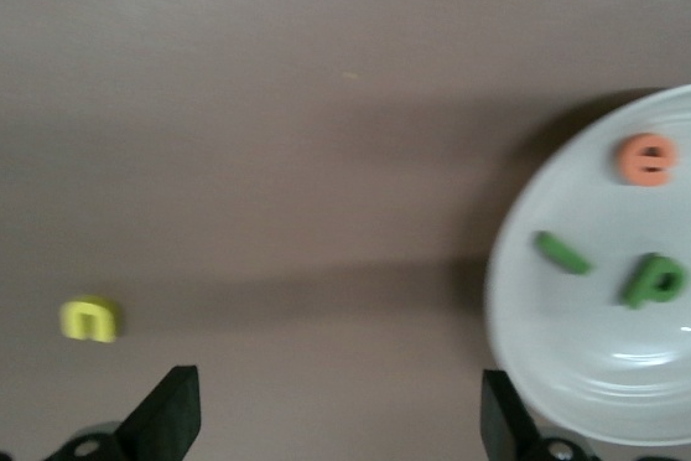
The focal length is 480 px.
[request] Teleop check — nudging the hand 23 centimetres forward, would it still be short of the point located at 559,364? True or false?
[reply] false
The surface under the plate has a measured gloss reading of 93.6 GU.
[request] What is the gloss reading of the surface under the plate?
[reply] 93.6 GU
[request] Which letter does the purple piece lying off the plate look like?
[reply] The piece lying off the plate is yellow, not purple, and it looks like a lowercase n.
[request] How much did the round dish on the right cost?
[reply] The photo gives no way to tell what the dish cost.
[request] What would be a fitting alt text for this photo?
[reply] A robot gripper's view of small colourful letter-shaped pieces, some on a round white plate and one on a plain surface.
